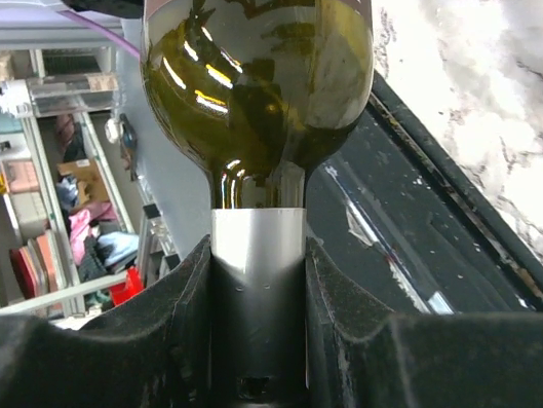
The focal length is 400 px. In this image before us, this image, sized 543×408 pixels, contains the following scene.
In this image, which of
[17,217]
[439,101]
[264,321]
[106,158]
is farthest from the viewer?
[106,158]

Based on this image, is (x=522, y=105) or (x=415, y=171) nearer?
(x=522, y=105)

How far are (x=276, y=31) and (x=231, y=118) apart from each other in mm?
24

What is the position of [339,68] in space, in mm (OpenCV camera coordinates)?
(18, -36, 106)

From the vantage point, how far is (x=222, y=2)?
99 mm

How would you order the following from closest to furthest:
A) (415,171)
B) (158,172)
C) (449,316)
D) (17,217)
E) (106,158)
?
(449,316), (415,171), (158,172), (17,217), (106,158)

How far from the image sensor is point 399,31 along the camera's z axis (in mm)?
235

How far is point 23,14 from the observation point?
0.601 meters

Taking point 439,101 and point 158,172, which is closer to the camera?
point 439,101

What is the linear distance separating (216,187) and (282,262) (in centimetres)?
2.9

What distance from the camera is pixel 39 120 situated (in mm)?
2559

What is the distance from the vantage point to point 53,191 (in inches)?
84.98

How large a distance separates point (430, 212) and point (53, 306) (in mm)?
1982

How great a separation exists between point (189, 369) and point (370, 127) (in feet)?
0.772

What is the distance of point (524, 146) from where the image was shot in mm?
192

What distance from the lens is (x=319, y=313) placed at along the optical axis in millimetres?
78

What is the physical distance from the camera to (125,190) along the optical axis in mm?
2262

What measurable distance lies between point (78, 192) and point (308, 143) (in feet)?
7.575

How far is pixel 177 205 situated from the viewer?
0.680 metres

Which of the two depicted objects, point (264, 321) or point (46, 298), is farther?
point (46, 298)

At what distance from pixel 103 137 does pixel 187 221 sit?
2.091 meters

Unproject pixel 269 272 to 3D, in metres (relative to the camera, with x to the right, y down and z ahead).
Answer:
(0.000, 0.019, 0.110)

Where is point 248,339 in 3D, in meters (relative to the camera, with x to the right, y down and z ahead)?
(-0.006, 0.036, 0.107)
